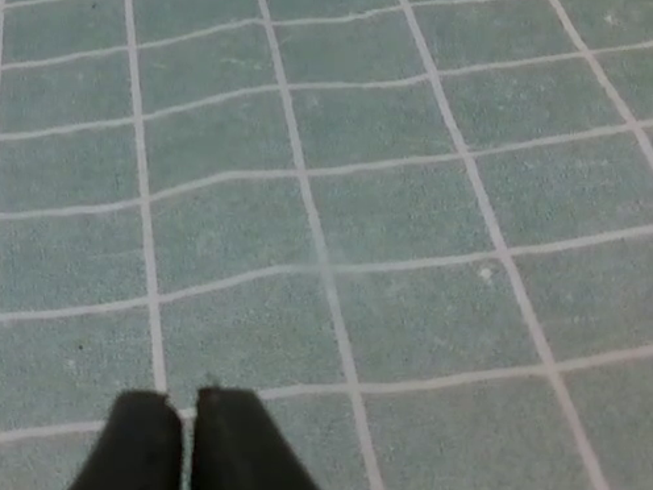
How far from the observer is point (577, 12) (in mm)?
404

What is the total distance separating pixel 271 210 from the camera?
339 mm

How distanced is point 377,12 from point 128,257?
13.6cm

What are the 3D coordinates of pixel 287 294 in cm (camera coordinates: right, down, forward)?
(-1.0, 1.3, 31.5)

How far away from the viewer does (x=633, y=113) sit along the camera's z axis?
0.363 metres

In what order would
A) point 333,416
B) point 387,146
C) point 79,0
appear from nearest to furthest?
point 333,416 → point 387,146 → point 79,0

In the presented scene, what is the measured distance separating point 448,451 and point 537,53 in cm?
15.6

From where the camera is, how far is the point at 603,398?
29.2cm

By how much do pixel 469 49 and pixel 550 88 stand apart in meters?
0.032

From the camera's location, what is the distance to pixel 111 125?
0.372 metres

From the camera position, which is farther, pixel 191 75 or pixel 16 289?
pixel 191 75

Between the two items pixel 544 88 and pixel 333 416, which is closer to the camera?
pixel 333 416

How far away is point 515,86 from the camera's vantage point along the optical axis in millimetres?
377

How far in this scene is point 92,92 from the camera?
38.4 centimetres

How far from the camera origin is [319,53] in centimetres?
39.3

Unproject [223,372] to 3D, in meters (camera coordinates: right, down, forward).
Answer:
(-0.026, 0.032, 0.299)

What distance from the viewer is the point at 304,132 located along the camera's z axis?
0.364m

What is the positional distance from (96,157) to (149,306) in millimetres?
67

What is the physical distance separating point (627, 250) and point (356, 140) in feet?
0.275

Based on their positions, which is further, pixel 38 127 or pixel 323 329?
pixel 38 127

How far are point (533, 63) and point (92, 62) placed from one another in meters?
0.144

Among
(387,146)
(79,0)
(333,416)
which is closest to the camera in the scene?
(333,416)

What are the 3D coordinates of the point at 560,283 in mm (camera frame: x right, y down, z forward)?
(59, 10, 319)
